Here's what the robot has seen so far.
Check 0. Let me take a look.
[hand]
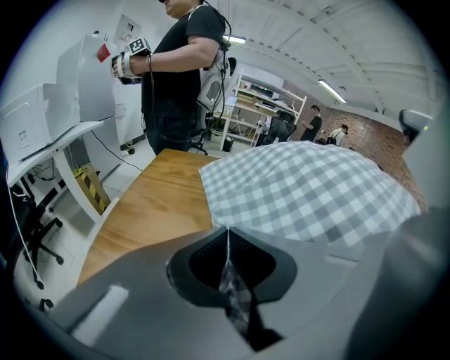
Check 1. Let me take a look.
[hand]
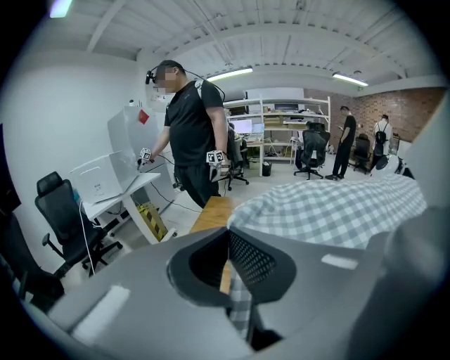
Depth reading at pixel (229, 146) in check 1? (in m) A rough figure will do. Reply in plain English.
Around 1.6m.

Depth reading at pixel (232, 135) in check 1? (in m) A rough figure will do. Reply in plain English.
Estimated at 1.6m.

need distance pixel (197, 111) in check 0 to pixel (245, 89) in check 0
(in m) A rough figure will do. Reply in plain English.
approx 1.9m

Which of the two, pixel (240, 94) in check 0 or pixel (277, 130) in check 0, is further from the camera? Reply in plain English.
The more distant is pixel (240, 94) in check 0.

